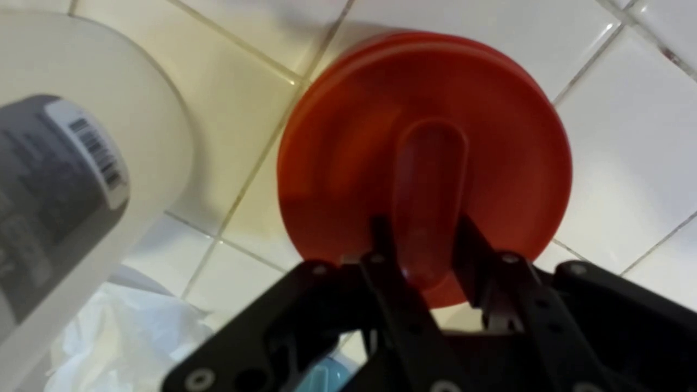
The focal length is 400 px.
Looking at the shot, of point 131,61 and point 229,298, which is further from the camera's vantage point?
point 229,298

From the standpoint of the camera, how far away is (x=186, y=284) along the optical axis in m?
0.26

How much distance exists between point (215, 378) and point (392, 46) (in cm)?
11.4

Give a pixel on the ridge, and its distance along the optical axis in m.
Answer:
(429,184), 0.150 m

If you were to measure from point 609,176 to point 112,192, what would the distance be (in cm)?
23.6

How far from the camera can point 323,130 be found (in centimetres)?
15.1

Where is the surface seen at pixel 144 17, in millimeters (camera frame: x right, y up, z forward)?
(-97, 85, 191)

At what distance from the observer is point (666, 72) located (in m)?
0.19

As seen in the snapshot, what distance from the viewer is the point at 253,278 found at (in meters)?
0.26

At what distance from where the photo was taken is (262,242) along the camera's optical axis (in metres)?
0.24

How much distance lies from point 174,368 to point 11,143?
0.08m

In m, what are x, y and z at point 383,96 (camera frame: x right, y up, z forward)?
(0.013, 0.036, 0.145)

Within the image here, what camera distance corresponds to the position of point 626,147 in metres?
0.21

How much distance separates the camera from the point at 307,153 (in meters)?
0.16

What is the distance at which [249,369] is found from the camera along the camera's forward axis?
8.4 centimetres

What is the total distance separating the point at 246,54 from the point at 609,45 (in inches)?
6.78

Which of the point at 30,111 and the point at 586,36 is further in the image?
the point at 586,36

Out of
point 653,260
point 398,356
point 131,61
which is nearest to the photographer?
point 398,356
